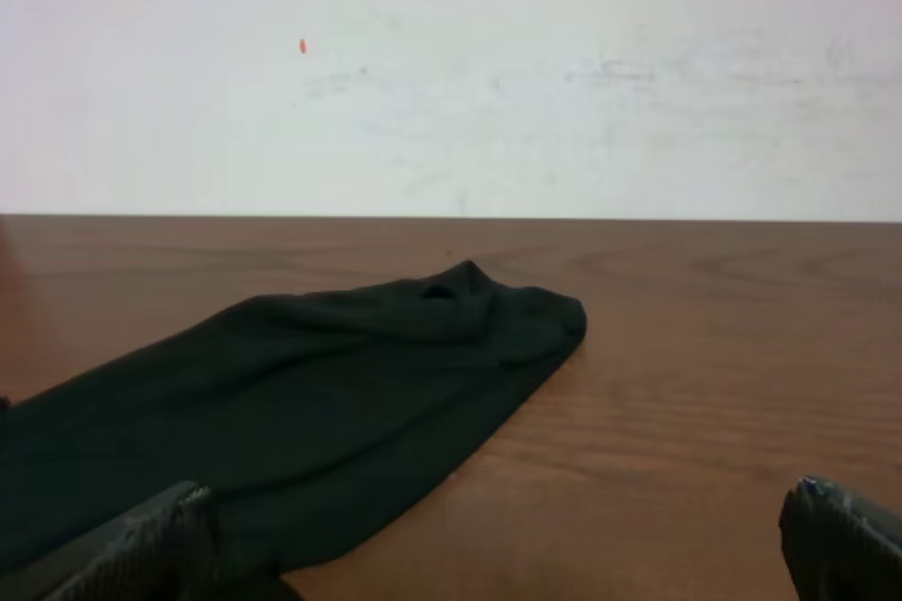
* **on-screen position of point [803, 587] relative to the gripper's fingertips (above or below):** below
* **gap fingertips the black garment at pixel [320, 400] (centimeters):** 28.3
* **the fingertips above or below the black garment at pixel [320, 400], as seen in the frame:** below
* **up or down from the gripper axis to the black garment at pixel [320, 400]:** down
